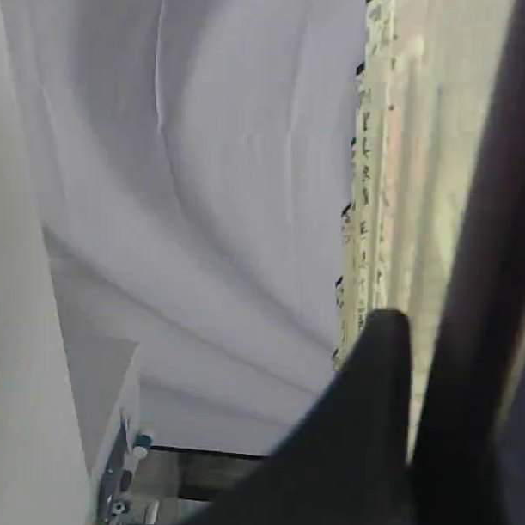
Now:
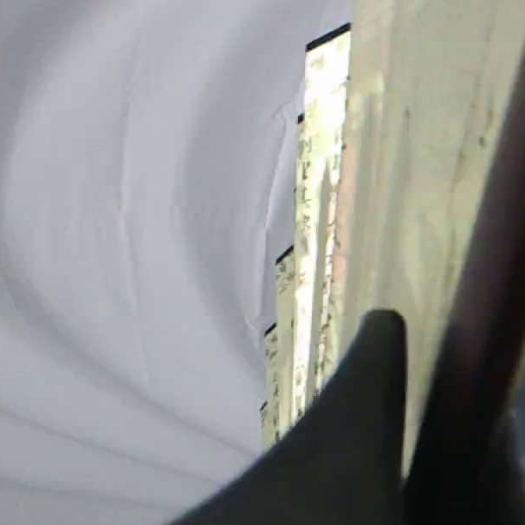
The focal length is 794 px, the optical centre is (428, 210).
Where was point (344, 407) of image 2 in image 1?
on the gripper
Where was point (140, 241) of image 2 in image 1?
[304, 162]
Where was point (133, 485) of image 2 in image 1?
[270, 406]
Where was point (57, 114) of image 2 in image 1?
[242, 25]
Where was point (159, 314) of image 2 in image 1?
[312, 240]
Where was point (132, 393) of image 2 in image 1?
[279, 315]
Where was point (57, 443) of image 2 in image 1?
[206, 357]
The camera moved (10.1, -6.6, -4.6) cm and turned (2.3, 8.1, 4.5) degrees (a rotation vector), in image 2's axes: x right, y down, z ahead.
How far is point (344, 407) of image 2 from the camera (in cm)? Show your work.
In image 1: it moves with the camera, so can't triangulate
Depth by eye ≈ 8.7 cm
